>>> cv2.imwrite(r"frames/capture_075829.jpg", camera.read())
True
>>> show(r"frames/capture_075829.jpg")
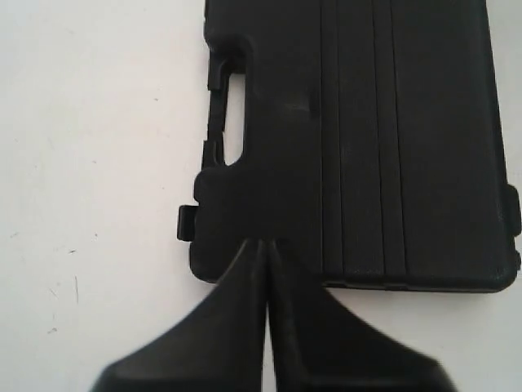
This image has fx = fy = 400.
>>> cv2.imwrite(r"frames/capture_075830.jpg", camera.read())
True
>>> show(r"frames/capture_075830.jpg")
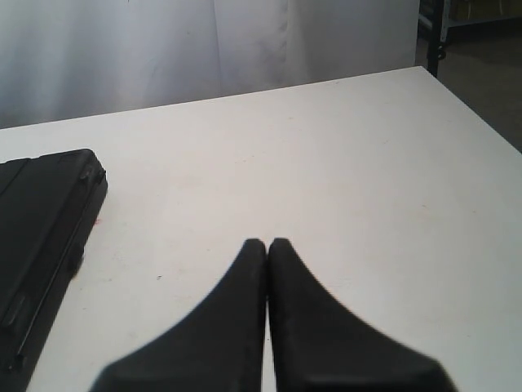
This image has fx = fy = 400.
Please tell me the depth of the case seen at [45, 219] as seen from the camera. 35.4 centimeters.
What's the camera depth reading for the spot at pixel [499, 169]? 42.0 centimeters.
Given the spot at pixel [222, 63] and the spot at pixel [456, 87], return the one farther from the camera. The spot at pixel [456, 87].
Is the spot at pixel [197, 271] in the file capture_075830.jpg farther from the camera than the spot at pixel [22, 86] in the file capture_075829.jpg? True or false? False.
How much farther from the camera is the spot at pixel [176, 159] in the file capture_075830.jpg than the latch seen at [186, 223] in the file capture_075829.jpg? 20.9 centimeters.
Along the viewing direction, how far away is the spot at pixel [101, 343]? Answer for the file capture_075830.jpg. 31.4 centimeters.
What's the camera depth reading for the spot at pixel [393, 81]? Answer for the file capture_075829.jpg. 28.6 centimeters.
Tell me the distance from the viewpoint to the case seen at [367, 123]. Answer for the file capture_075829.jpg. 28.3 centimeters.
